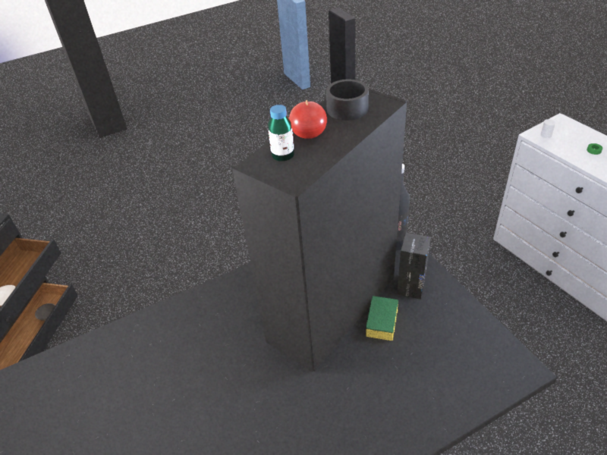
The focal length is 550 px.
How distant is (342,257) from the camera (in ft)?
4.157

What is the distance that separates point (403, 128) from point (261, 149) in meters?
0.351

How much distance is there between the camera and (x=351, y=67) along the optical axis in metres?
2.680

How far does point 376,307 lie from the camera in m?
1.494

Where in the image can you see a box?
[413, 265]

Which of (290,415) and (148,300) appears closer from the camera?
(290,415)

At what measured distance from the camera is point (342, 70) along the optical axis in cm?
270.1

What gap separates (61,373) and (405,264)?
38.03 inches

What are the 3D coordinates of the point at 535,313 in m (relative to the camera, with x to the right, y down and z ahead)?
(1.094, 0.406, 2.571)

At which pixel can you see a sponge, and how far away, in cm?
(382,318), 146.7 cm

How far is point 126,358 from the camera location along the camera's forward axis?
147.5 centimetres

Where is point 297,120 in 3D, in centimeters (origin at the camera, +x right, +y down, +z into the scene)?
(-1.1, -21.5, 109.2)

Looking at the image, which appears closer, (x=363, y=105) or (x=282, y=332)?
(x=363, y=105)

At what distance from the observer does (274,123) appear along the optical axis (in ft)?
3.391

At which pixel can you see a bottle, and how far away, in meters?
(281, 134), 1.042 meters

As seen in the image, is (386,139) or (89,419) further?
(89,419)

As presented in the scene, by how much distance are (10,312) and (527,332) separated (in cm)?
227.2

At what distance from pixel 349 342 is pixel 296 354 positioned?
15.6 cm

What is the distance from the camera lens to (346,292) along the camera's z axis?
4.491 feet

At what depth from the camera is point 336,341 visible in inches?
57.04
